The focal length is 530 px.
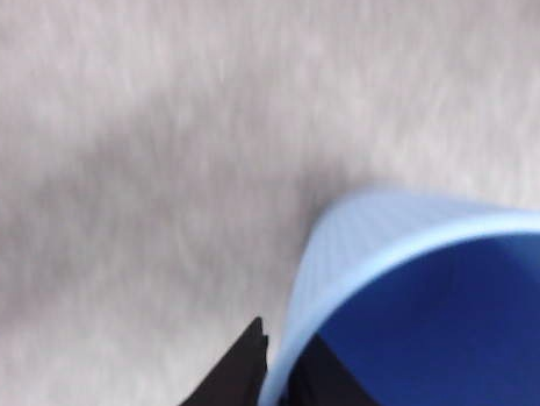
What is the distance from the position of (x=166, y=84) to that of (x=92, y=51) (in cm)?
2.5

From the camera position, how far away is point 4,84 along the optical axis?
169mm

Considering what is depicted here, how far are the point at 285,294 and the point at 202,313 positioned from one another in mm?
30

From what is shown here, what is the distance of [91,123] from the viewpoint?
0.175 meters

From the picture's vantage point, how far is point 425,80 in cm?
19.4

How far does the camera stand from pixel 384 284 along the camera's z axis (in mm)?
199

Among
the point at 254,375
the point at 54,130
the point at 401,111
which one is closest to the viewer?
the point at 254,375

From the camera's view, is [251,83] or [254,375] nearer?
[254,375]

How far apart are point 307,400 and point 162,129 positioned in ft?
0.382

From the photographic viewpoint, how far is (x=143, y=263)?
182 mm

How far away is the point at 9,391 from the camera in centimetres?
17.9

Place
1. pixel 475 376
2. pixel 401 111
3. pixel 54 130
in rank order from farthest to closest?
1. pixel 401 111
2. pixel 54 130
3. pixel 475 376

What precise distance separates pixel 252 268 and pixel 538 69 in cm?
13.2

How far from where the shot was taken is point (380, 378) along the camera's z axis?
164 millimetres

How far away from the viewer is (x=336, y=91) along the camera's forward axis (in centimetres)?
18.8

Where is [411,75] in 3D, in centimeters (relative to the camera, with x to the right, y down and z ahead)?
(5.2, -4.7, 19.2)

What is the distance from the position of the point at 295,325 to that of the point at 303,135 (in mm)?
112

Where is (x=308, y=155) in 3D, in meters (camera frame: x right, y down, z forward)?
(0.014, -0.017, 0.189)

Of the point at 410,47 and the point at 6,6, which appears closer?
the point at 6,6

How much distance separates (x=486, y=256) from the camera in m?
0.179

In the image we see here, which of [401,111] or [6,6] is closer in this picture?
[6,6]

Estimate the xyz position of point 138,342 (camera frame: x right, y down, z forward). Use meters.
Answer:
(-0.046, 0.049, 0.185)

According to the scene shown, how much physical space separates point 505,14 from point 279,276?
12.8cm
